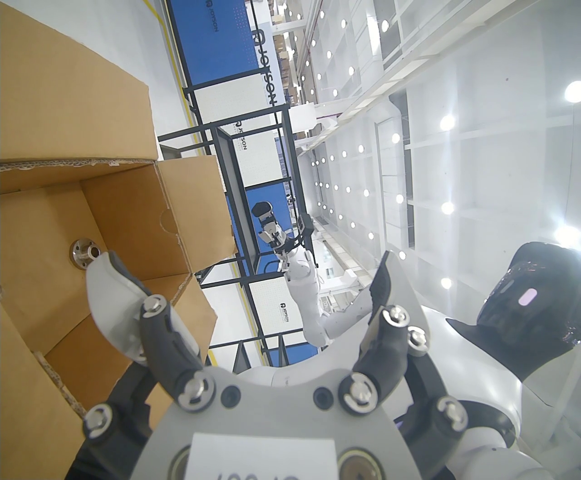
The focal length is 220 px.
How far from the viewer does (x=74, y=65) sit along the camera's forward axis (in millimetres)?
193

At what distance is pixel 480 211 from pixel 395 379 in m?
5.702

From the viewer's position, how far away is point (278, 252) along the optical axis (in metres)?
0.674

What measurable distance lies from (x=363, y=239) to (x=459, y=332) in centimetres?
714.5

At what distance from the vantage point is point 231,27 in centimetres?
244.5

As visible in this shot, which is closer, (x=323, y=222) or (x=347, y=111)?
(x=347, y=111)

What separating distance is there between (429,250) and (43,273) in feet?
21.276

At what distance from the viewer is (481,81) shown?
353.8 cm

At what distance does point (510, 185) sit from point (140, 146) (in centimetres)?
549.2

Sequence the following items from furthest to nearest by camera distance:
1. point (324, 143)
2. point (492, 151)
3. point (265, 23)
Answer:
point (324, 143) > point (492, 151) > point (265, 23)

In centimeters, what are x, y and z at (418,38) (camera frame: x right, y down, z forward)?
(280.1, -407.1, 395.0)

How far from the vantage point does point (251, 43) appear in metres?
2.527

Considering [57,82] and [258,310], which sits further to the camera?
[258,310]

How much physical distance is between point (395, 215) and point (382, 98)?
3.085m

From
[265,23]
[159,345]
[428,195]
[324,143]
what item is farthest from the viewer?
[324,143]

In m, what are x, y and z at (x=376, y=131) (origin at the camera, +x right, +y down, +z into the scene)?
(2.753, -3.121, 5.935)

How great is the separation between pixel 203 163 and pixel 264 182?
106.89 inches

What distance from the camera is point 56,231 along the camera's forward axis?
1.052 feet

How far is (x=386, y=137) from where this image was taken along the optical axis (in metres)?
5.720

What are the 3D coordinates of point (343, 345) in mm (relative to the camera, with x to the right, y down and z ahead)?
(153, 234, 497)

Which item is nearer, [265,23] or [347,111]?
[265,23]

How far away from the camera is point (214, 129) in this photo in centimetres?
96.7

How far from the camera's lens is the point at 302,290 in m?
0.745
